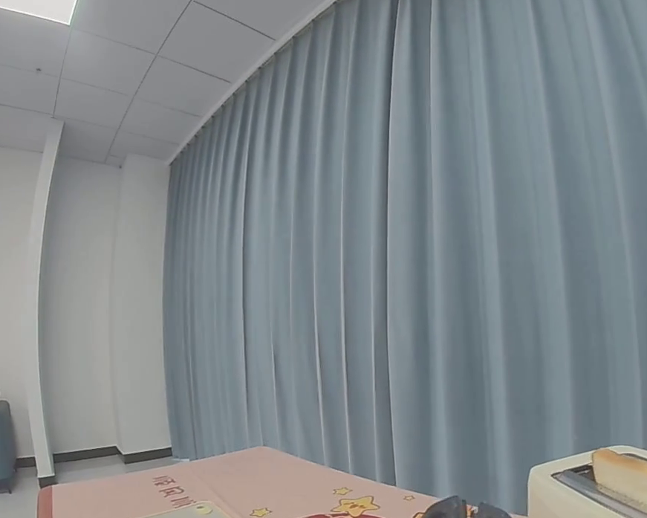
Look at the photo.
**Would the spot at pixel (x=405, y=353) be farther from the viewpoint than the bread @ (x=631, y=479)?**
yep

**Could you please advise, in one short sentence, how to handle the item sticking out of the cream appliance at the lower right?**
Please grip it gently by its sides and lift it straight up so it doesn't get squashed.

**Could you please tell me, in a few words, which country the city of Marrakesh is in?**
It is in Morocco

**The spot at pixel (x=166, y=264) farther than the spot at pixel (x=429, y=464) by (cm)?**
269

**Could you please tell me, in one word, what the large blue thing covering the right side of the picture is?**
Curtain

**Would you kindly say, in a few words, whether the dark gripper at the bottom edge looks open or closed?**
It can't be clearly seen

